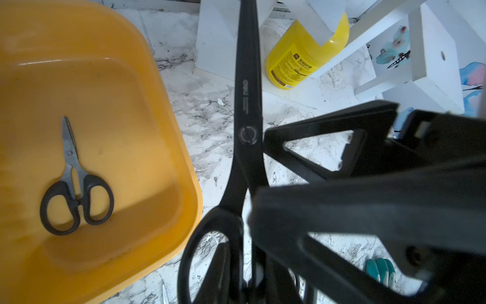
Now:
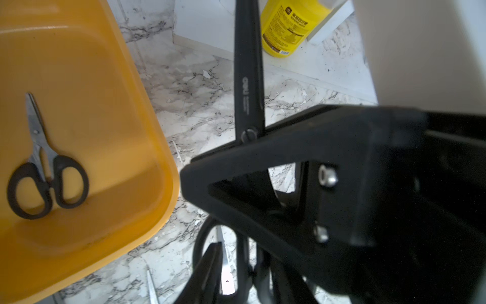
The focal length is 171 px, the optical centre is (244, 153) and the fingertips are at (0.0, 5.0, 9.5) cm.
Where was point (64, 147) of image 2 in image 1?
[93, 167]
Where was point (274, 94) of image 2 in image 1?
[278, 120]
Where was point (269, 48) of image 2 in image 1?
[276, 81]
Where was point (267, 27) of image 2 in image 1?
[276, 65]
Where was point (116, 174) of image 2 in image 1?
[138, 192]
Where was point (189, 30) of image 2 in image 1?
[207, 63]
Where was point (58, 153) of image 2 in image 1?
[88, 173]
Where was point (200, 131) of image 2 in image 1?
[214, 153]
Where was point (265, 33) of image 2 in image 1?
[274, 70]
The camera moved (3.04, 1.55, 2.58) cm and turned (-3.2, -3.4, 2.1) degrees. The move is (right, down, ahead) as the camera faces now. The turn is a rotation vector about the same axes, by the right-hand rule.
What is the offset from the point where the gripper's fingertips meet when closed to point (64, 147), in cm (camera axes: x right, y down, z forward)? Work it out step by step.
Match in image 1: (93, 167)
Lens distortion: small
With the camera's turn undone = (93, 167) rotated by (3.2, 3.4, -2.1) degrees = (111, 162)
Disparity in x = 111 - 64 = 47 px
Pixels from centre = 111 - 244 = -133 px
Depth = (focal length · move right - pixels from centre · move ahead) / disparity = (171 · 3.04 - (-133) · 2.58) / 47 = (519.84 - (-343.14)) / 47 = 862.98 / 47 = 18.4 cm
Right of the camera = (x - centre x) · depth / focal length = (64 - 244) · 18.4 / 171 = -19.4 cm
Down from the camera = (y - centre y) · depth / focal length = (147 - 153) · 18.4 / 171 = -0.6 cm
Offset = (right, down, depth) - fingertips = (-19.4, -0.6, 18.4) - (0.0, 5.0, 9.5) = (-19.4, -5.6, 8.9) cm
Between the fingers? no
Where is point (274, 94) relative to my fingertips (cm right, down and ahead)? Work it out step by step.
Match in image 1: (278, 120)
Lens distortion: small
With the camera's turn undone = (278, 120) rotated by (3.2, 3.4, -2.1) degrees = (288, 108)
Disparity in x = 288 - 274 = 14 px
Pixels from centre = 288 - 244 = 44 px
Depth = (focal length · move right - pixels from centre · move ahead) / disparity = (171 · 3.04 - 44 · 2.58) / 14 = (519.84 - 113.52) / 14 = 406.32 / 14 = 29.0 cm
Right of the camera ≈ 5.1 cm
Down from the camera ≈ -9.5 cm
Offset = (right, down, depth) - fingertips = (5.1, -9.5, 29.0) - (0.0, 5.0, 9.5) = (5.1, -14.5, 19.5) cm
Between the fingers? no
